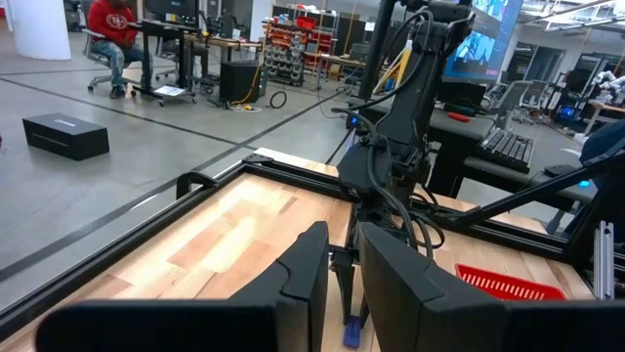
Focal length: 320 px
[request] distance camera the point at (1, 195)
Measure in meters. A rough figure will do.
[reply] Around 1.88 meters.
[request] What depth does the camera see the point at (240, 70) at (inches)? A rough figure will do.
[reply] About 162 inches.
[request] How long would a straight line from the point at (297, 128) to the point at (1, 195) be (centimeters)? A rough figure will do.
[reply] Estimated: 274 centimeters.
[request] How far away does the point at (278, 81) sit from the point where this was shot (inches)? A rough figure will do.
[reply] I'd estimate 209 inches.
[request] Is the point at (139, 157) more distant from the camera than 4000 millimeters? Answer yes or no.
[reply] No.
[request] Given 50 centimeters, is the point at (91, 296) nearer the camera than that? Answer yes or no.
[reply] Yes.
